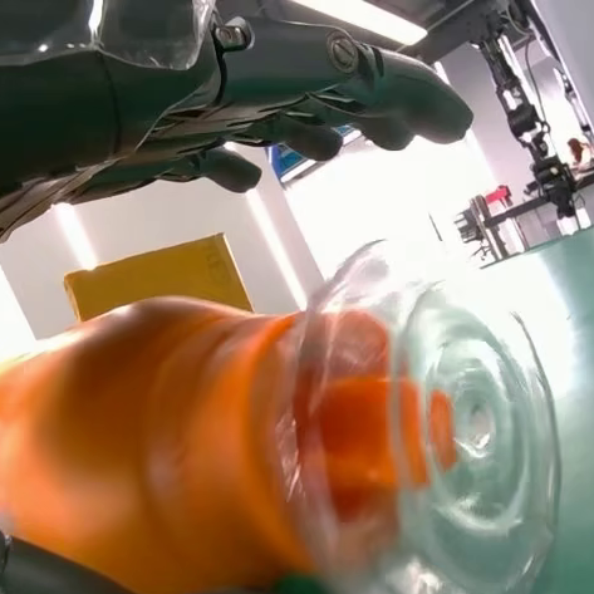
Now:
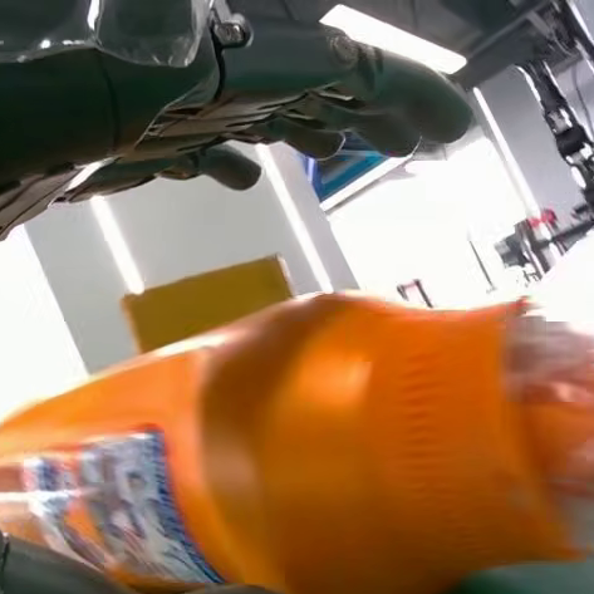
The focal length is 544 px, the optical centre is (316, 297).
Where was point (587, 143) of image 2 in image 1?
[537, 122]
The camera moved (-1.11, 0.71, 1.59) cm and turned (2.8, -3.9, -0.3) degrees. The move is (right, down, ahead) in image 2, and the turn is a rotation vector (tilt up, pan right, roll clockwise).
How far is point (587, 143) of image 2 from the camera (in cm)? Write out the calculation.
In image 1: (537, 122)
Lens distortion: small
Corrected for the turn = (537, 122) rotated by (-2.8, 3.9, 0.3) degrees = (579, 147)
Shift in x = 579 − 587 = -8 px, too small to triangulate
Depth ≈ 116.7 cm
